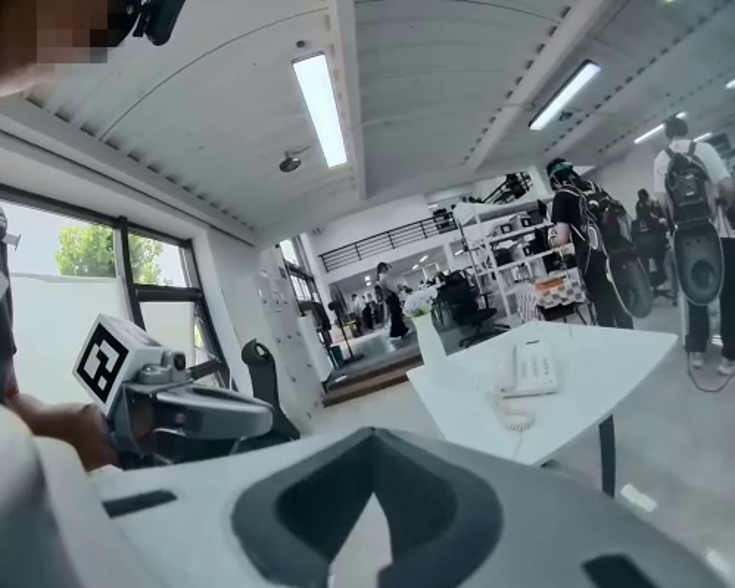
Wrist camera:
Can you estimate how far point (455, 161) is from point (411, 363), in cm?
about 333.7 cm
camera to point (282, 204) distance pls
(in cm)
about 307.5 cm
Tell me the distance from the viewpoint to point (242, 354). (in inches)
about 59.1 in
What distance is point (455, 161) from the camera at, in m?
about 3.327 m
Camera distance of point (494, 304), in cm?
about 311.0 cm
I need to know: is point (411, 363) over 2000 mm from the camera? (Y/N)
Y
